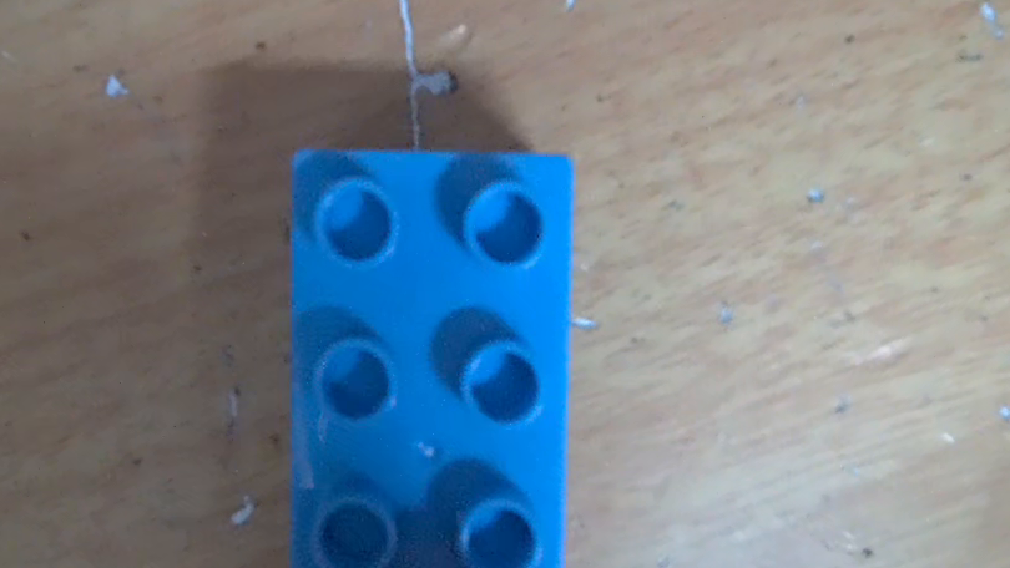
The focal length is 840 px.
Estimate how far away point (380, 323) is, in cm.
9.0
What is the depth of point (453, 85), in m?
0.11
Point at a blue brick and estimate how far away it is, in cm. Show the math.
Location: (430, 237)
Endpoints: (292, 374), (568, 378)
Apparent size = √((568 − 292)² + (378 − 374)²) = 276 px
True size ≈ 3.0 cm
Depth = focal length × true size ÷ apparent size = 840 × 3.0 ÷ 276 = 9.1 cm
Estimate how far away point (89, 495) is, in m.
0.12
